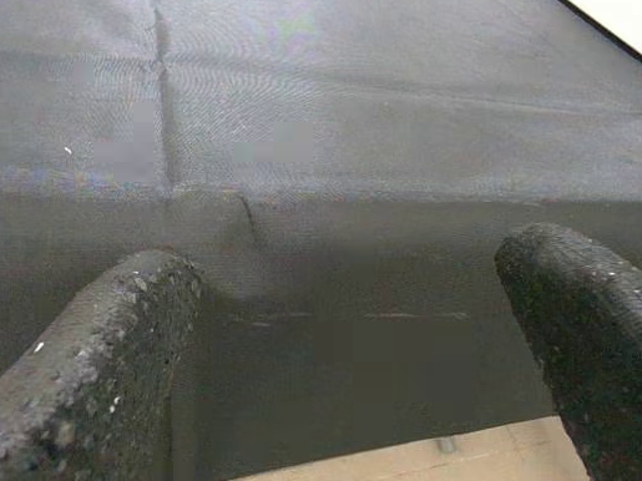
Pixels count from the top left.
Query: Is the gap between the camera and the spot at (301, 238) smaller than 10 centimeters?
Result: no
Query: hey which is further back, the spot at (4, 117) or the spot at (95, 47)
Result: The spot at (95, 47), by depth.
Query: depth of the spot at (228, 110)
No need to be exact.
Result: I'd say 19 centimeters.
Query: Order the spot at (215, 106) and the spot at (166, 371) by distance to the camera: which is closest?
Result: The spot at (166, 371).
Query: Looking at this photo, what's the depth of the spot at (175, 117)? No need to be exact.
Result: About 18 centimeters.
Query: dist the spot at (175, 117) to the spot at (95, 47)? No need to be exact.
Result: Around 6 centimeters, point to point.
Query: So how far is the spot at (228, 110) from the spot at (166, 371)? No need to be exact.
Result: About 13 centimeters.
